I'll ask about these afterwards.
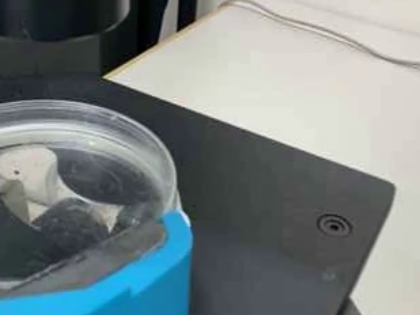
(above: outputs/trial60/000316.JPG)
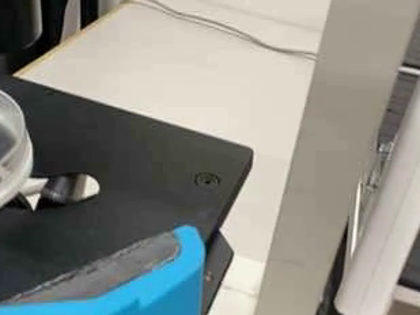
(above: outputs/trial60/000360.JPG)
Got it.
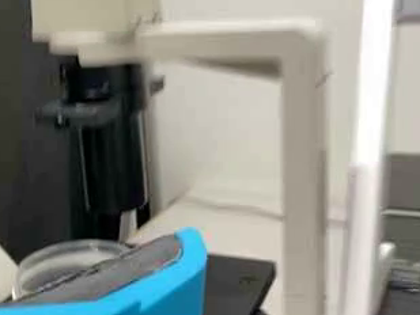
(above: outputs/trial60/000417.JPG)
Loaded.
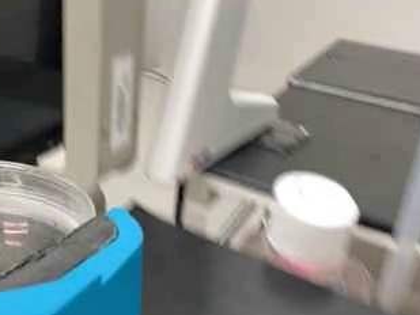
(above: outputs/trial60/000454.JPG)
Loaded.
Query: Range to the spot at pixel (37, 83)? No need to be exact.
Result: Roughly 41 cm.
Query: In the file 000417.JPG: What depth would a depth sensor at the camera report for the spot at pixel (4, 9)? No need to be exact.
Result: Roughly 101 cm.
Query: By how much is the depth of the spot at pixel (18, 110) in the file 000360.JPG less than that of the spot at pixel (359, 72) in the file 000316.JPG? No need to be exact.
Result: 43 cm.
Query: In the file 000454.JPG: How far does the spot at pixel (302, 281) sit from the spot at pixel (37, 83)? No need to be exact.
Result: Roughly 23 cm.
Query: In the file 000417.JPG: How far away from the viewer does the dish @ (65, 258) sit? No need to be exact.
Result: Roughly 49 cm.
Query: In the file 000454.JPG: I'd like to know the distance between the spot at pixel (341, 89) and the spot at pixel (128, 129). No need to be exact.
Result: Roughly 31 cm.
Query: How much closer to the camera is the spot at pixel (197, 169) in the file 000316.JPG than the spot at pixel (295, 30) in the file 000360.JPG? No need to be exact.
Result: 64 cm.
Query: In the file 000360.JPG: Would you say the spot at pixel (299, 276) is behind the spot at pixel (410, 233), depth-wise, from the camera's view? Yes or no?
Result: No.
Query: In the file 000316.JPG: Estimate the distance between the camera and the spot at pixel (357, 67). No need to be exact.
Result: Roughly 72 cm.
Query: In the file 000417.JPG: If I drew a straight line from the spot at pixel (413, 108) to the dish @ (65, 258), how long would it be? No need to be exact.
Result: Roughly 71 cm.
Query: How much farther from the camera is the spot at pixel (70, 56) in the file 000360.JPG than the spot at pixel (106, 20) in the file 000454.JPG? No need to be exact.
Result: 48 cm.
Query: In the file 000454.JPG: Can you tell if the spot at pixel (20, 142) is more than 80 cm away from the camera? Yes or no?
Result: No.
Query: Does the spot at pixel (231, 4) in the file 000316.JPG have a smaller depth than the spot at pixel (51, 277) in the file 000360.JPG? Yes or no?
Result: No.
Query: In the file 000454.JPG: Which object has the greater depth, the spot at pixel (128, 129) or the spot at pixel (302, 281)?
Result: The spot at pixel (128, 129).
